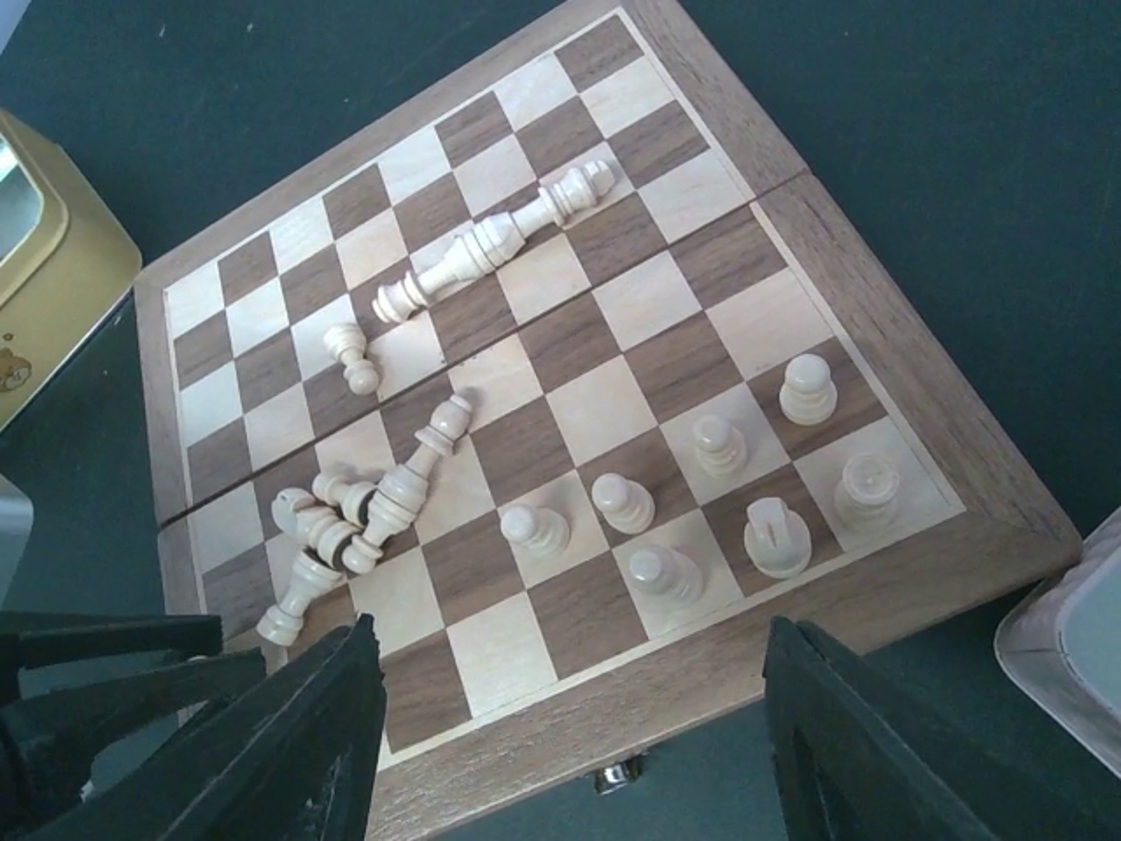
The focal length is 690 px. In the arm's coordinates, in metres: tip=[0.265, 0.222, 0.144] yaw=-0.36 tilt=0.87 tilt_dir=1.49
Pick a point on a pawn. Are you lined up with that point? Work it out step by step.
Pawn: at (808, 395)
Going straight down, the gripper lands at: (694, 676)
Gap right in the picture ≈ 0.040 m
Gap up in the picture ≈ 0.073 m
Picture right, in the arm's axes = (cos(yaw), sin(yaw)) = (cos(-0.36), sin(-0.36)) = (0.936, -0.352)
Picture up, in the arm's axes = (-sin(yaw), cos(yaw)) = (0.352, 0.936)
Move = gap right × picture right + gap up × picture up = 0.040 × (0.936, -0.352) + 0.073 × (0.352, 0.936) = (0.063, 0.054) m
Target = tip + move = (0.265, 0.222) + (0.063, 0.054) = (0.328, 0.276) m
Length of the move = √(0.063² + 0.054²) = 0.083 m
Lined up (within 0.02 m)? 0.083 ≥ 0.02, so no
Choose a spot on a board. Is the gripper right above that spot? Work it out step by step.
Board: at (640, 319)
Going straight down, the gripper lands at: (694, 676)
Gap right in the picture ≈ -0.010 m
Gap up in the picture ≈ 0.116 m
Picture right, in the arm's axes = (cos(yaw), sin(yaw)) = (cos(-0.36), sin(-0.36)) = (0.936, -0.352)
Picture up, in the arm's axes = (-sin(yaw), cos(yaw)) = (0.352, 0.936)
Move = gap right × picture right + gap up × picture up = -0.010 × (0.936, -0.352) + 0.116 × (0.352, 0.936) = (0.031, 0.112) m
Target = tip + move = (0.265, 0.222) + (0.031, 0.112) = (0.296, 0.334) m
Length of the move = √(0.031² + 0.112²) = 0.116 m
Lined up (within 0.02 m)? 0.116 ≥ 0.02, so no
